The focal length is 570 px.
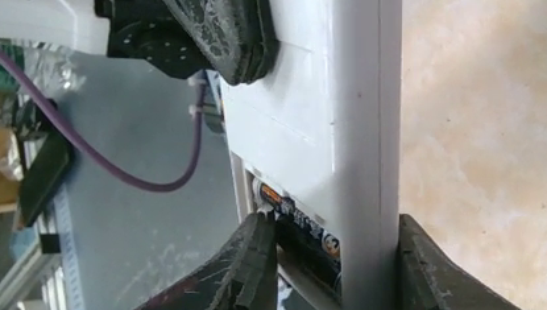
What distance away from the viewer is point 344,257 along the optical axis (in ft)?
0.378

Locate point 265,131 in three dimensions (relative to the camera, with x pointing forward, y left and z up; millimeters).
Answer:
(128, 1, 5)

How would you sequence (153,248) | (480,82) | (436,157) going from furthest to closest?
(153,248), (436,157), (480,82)

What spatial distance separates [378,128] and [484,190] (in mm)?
258

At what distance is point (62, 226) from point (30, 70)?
0.697 ft

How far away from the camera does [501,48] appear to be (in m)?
0.331

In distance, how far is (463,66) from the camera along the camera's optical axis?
0.351 m

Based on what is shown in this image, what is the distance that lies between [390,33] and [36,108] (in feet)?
2.761

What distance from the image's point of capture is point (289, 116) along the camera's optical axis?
0.379 feet

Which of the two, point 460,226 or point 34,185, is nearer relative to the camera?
point 460,226

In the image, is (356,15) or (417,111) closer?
(356,15)

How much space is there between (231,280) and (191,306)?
0.012 m

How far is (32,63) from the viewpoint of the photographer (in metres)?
0.809

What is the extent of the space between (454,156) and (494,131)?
33 mm

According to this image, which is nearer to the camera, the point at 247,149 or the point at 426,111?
the point at 247,149

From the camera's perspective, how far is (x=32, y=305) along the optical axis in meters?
0.848

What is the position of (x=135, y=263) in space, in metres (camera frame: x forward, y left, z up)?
(0.656, 0.150, -0.119)

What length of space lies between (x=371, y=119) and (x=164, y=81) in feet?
1.824

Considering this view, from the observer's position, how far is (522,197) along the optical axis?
0.314 meters

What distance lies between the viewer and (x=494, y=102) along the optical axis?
1.089ft

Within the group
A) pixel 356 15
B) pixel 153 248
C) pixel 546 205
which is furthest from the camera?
pixel 153 248

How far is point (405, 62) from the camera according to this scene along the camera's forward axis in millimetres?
389

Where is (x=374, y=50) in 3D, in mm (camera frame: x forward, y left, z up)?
(96, -17, 18)
